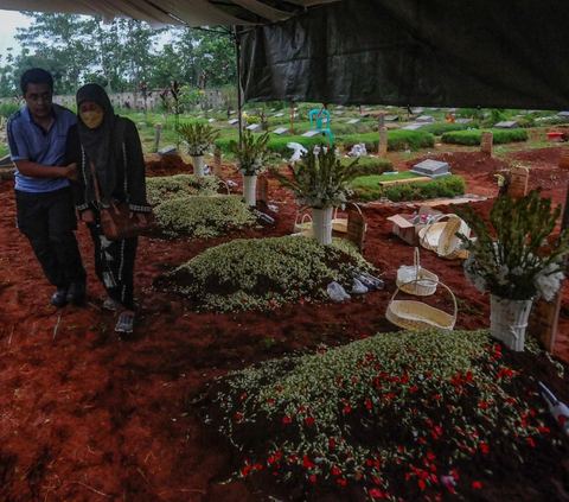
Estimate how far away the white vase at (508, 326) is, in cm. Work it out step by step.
Endpoints: (513, 300), (513, 351)
Actual size ≈ 28.0 cm
Apparent size = 351 - 300 = 51 px
Focal length ≈ 430 px
Depth = focal length × actual size / apparent size = 430 × 28.0 / 51 = 236.1 cm
